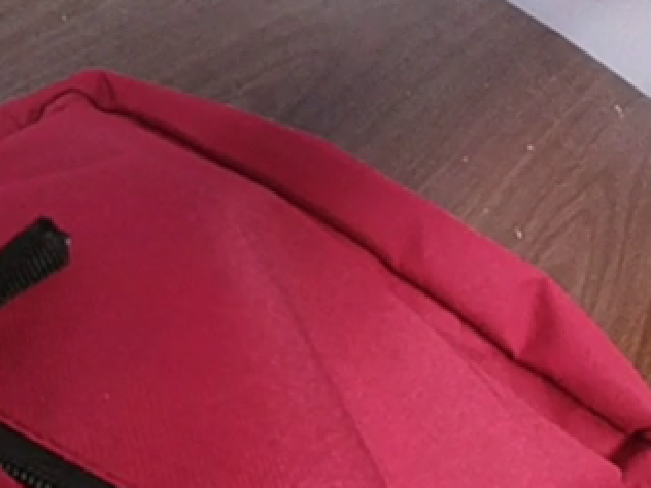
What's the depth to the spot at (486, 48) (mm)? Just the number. 507
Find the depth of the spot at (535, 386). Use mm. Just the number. 234
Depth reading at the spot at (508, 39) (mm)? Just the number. 534
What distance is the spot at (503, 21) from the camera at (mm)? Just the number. 555
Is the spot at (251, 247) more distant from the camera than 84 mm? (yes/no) yes
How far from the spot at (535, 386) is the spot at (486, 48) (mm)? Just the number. 342
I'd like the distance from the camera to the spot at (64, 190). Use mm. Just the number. 142
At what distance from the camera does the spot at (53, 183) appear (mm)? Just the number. 143
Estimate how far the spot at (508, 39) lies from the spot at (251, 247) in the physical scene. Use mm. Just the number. 445
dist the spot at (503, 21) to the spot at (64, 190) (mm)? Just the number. 496
